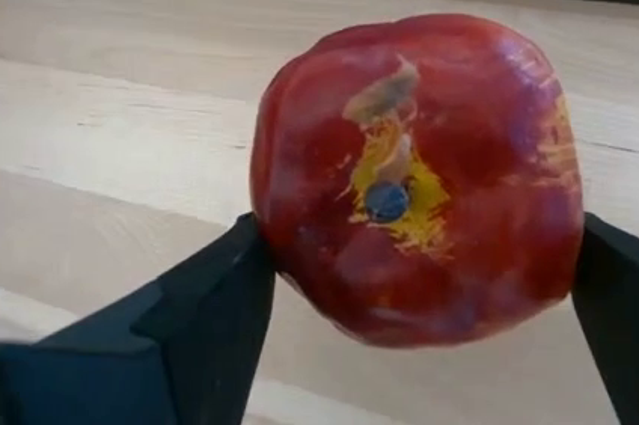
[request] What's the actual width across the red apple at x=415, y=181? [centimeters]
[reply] Roughly 6 centimetres.
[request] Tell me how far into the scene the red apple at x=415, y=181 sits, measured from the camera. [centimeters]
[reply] The camera is 8 centimetres from the red apple at x=415, y=181.
